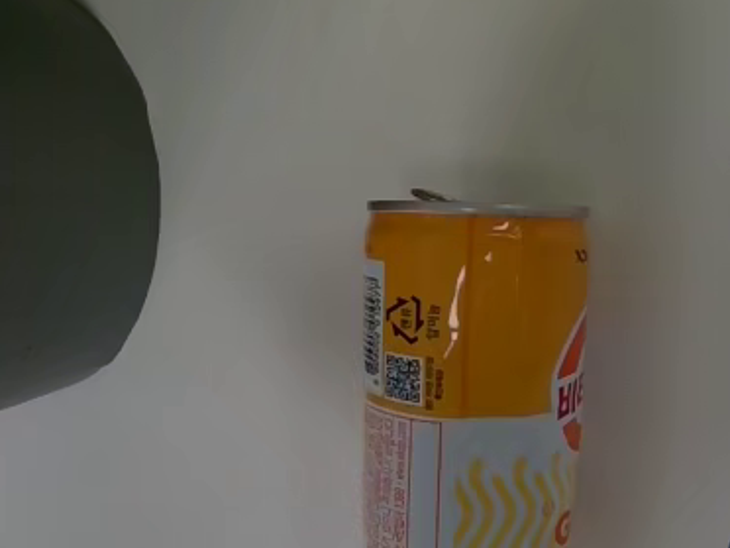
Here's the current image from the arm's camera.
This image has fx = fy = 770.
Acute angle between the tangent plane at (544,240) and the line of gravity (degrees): 33°
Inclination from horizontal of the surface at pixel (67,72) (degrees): 88°
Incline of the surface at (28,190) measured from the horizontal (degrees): 88°
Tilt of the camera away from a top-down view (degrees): 34°
